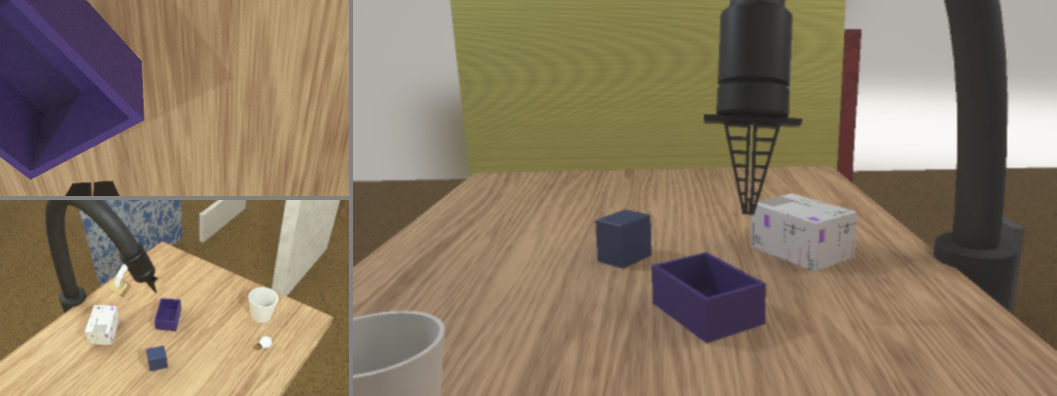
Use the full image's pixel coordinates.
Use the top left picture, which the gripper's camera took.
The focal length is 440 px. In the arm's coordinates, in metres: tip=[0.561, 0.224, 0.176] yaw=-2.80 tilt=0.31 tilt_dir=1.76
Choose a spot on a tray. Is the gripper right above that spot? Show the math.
Tray: at (4, 51)
Going straight down, the gripper lands at: (106, 9)
Gap right in the image ≈ -0.051 m
Gap up in the image ≈ -0.020 m
Image right, in the arm's axes = (cos(yaw), sin(yaw)) = (cos(-2.80), sin(-2.80)) = (-0.942, -0.335)
Image up, in the arm's axes = (-sin(yaw), cos(yaw)) = (0.335, -0.942)
Move = gap right × image right + gap up × image up = -0.051 × (-0.942, -0.335) + (-0.020) × (0.335, -0.942) = (0.041, 0.036) m
Target = tip + move = (0.561, 0.224) + (0.041, 0.036) = (0.602, 0.260) m
Distance to move = √(0.041² + 0.036²) = 0.055 m
Lined up (within 0.02 m)? 0.055 ≥ 0.02, so no
